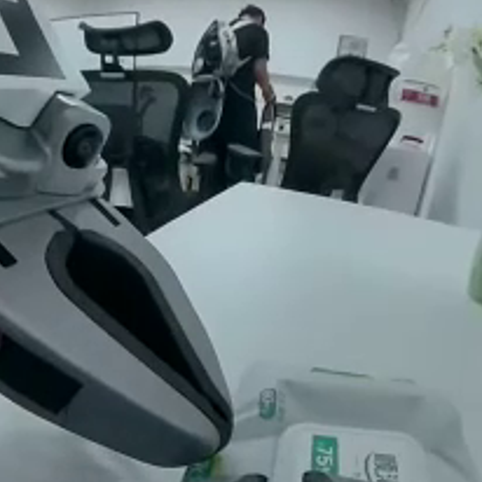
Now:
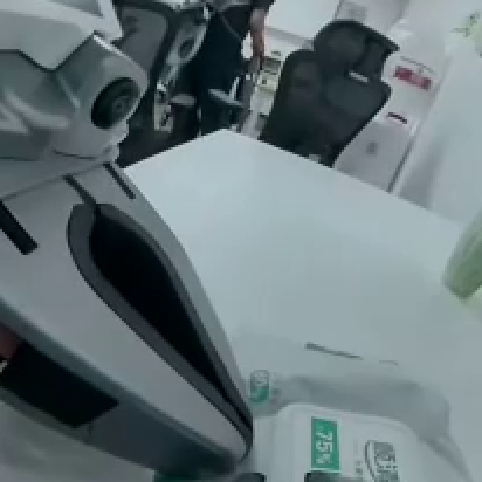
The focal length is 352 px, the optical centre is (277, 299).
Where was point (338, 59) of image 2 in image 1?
[344, 94]
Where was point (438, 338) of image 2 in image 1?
[464, 350]
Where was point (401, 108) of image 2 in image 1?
[414, 130]
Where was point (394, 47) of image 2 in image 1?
[394, 72]
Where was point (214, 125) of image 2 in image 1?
[237, 177]
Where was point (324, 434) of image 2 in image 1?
[324, 449]
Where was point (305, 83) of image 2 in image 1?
[320, 123]
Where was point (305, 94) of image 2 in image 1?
[321, 134]
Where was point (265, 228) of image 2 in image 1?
[284, 268]
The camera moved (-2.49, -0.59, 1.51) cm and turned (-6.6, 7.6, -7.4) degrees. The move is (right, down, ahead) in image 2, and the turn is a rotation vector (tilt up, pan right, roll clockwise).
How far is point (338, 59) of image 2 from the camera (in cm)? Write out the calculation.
Match in image 1: (344, 94)
Lens distortion: too large to triangulate
Depth by eye ≈ 122.1 cm
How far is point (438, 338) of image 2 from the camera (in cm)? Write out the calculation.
Match in image 1: (464, 350)
Lens distortion: too large to triangulate
Depth by eye ≈ 31.9 cm
